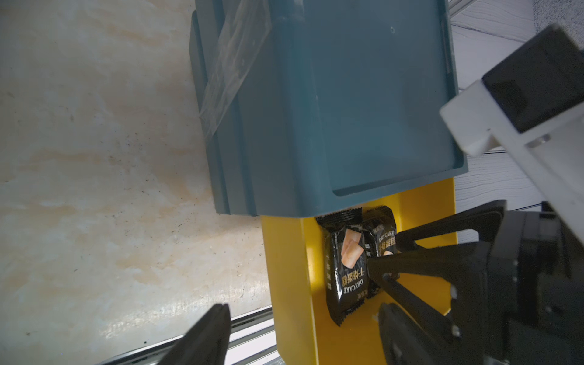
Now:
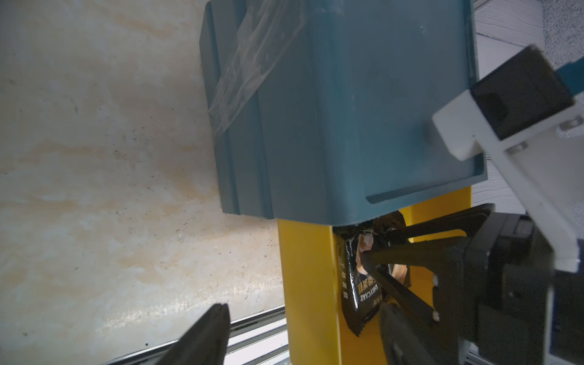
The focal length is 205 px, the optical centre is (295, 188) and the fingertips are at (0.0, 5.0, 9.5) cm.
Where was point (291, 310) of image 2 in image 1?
[277, 304]
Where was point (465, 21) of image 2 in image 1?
[440, 20]
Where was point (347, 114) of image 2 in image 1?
[311, 113]
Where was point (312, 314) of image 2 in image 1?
[294, 305]
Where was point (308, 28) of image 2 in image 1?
[273, 34]
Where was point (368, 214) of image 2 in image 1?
[335, 206]
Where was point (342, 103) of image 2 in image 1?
[307, 103]
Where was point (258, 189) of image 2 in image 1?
[242, 188]
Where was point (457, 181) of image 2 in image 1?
[434, 174]
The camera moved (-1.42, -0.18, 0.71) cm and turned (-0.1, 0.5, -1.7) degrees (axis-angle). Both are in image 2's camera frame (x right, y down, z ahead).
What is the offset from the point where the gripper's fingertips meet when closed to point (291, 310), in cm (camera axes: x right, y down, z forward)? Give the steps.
Match in image 1: (277, 304)
Lens distortion: small
Without the rotation = (277, 304) rotated by (0.1, -0.5, 1.7) degrees = (272, 303)
Disparity in x = 272 − 291 = -19 px
Pixels from centre = 272 − 295 = -23 px
Depth = (focal length × move right − pixels from centre × move ahead) ÷ disparity = (205 × (-1.42) − (-23) × 0.71) ÷ (-19) = (-291.1 − (-16.33)) ÷ (-19) = -274.77 ÷ (-19) = 14.5 cm
Right of the camera ≈ -0.3 cm
Down from the camera ≈ 8.1 cm
Offset = (right, down, depth) − fingertips = (-0.3, 8.1, 14.5) − (0.0, 5.0, 9.5) = (-0.3, 3.1, 5.0) cm
Would the fingertips close on that exact spot? no
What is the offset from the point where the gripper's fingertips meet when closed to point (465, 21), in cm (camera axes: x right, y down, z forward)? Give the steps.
Match in image 1: (440, 20)
Lens distortion: small
Without the rotation = (440, 20) rotated by (0.1, -0.5, 1.7) degrees = (442, 25)
Disparity in x = 442 − 465 = -23 px
Pixels from centre = 442 − 295 = 147 px
Depth = (focal length × move right − pixels from centre × move ahead) ÷ disparity = (205 × (-1.42) − 147 × 0.71) ÷ (-23) = (-291.1 − 104.37) ÷ (-23) = -395.47 ÷ (-23) = 17.2 cm
Right of the camera ≈ 14.3 cm
Down from the camera ≈ -13.2 cm
Offset = (right, down, depth) − fingertips = (14.3, -13.2, 17.2) − (0.0, 5.0, 9.5) = (14.3, -18.2, 7.7) cm
Would the fingertips close on that exact spot? no
